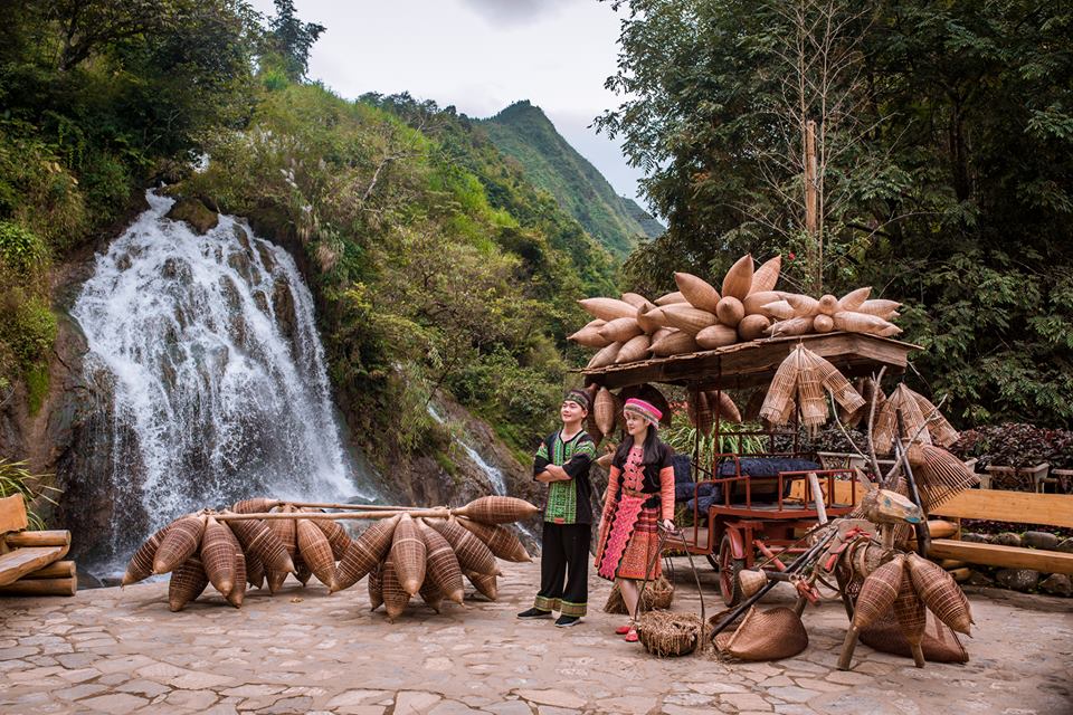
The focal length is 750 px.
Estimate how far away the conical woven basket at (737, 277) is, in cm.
567.6
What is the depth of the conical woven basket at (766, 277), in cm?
588.3
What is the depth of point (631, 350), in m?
6.254
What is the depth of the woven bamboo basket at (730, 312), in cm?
564.8
